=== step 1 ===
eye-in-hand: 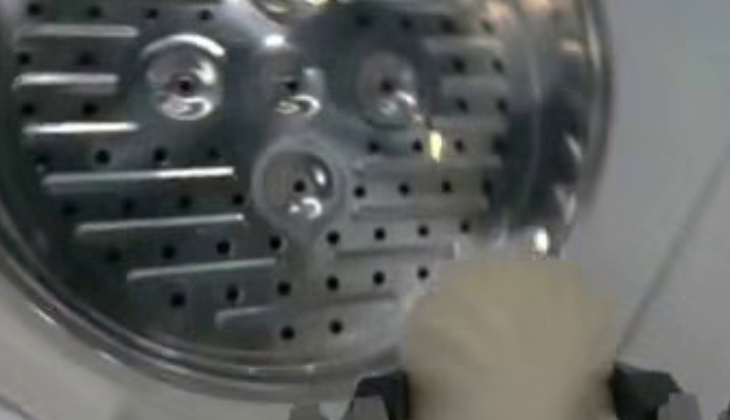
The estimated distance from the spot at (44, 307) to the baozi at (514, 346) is 19.0 cm.
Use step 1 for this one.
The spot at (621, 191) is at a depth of 58.8 cm.
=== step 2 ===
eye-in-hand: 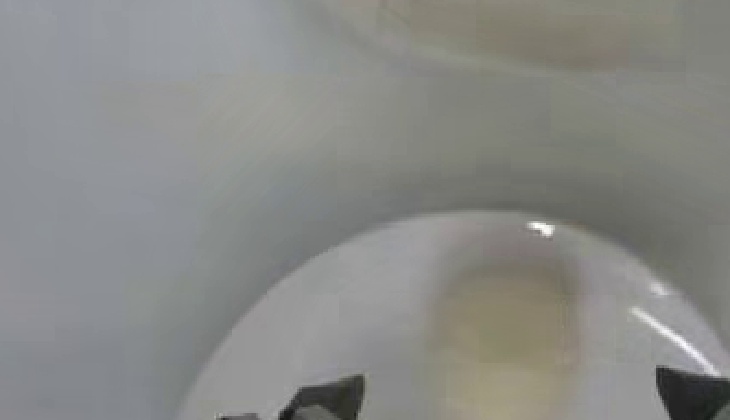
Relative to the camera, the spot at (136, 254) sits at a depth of 39.2 cm.
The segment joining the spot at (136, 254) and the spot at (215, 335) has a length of 5.8 cm.
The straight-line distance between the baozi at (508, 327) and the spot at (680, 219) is 12.2 cm.
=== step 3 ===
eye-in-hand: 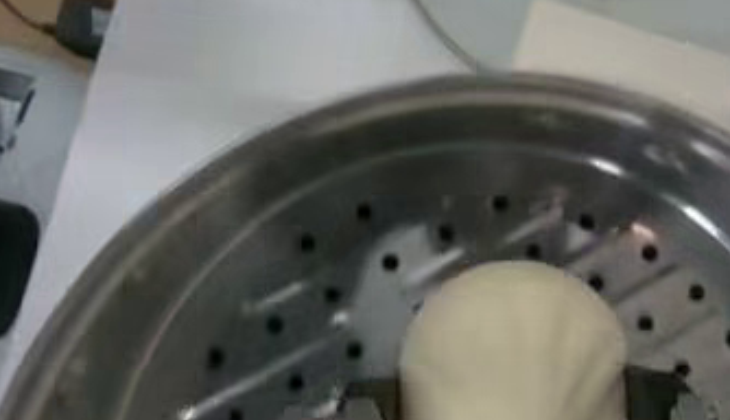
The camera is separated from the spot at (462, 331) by 22.5 cm.
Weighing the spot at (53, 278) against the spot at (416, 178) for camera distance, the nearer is the spot at (416, 178).
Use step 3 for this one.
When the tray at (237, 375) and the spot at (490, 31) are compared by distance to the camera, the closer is the tray at (237, 375).
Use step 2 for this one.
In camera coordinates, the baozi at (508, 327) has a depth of 38.5 cm.
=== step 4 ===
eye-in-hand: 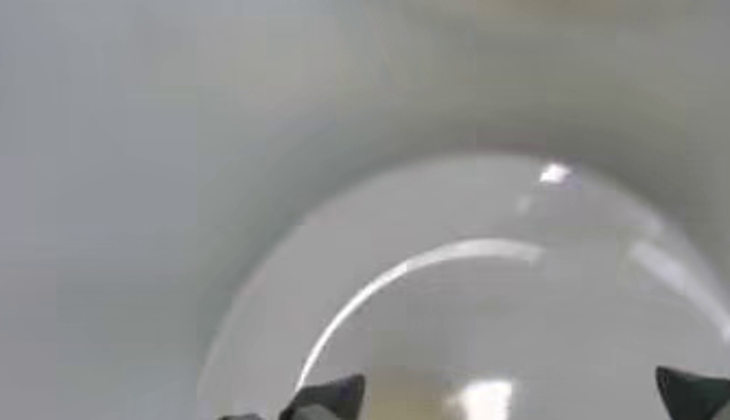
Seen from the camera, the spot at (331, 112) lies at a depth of 41.4 cm.
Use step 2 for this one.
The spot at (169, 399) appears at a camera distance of 38.2 cm.
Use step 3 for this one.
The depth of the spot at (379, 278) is 28.1 cm.
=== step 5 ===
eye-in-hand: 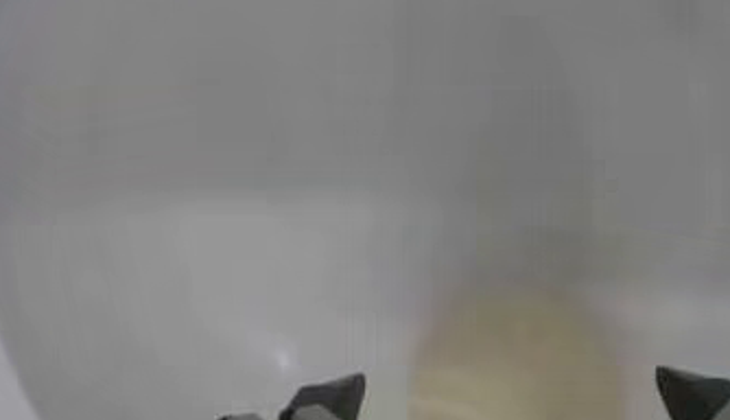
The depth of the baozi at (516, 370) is 26.3 cm.
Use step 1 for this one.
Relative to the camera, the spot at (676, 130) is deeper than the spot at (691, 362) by 10.3 cm.
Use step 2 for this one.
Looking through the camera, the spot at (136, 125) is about 40.1 cm away.
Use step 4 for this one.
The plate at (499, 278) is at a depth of 40.3 cm.
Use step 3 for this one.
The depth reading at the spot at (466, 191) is 27.9 cm.
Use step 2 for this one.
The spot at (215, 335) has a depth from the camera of 38.7 cm.
